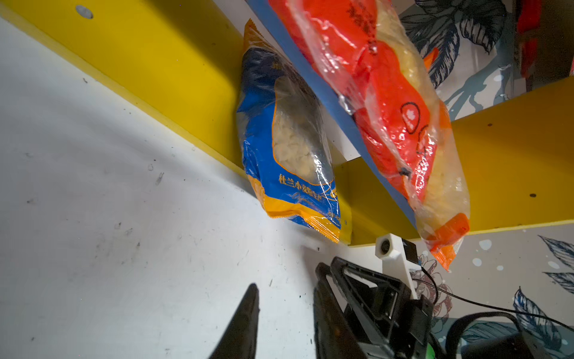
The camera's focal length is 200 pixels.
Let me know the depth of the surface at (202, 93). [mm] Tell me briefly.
The depth of the surface at (202, 93) is 222 millimeters.
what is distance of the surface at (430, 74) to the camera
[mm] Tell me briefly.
The surface at (430, 74) lies at roughly 502 millimeters from the camera.
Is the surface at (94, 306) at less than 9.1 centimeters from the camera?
No.
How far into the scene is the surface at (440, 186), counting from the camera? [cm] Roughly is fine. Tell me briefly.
The distance between the lens and the surface at (440, 186) is 19 centimeters.
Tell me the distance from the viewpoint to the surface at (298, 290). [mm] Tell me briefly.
The surface at (298, 290) has a depth from the camera of 264 millimeters.
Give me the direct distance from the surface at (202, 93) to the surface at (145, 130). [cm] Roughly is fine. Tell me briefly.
Taking depth into account, the surface at (202, 93) and the surface at (145, 130) are 7 centimeters apart.
